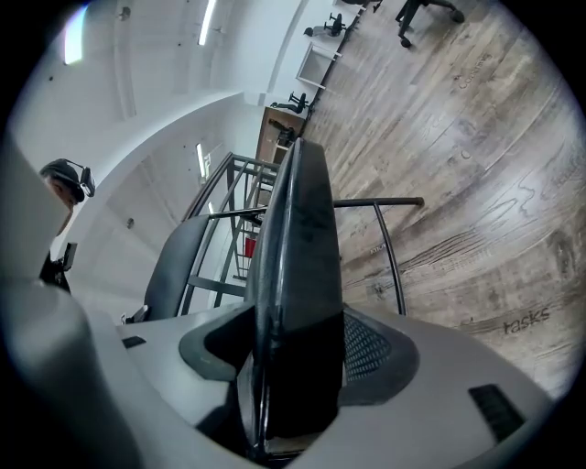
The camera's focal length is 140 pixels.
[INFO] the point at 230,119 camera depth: 11.8 ft
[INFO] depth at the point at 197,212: 2.9 ft
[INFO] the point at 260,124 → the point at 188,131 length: 7.5 ft
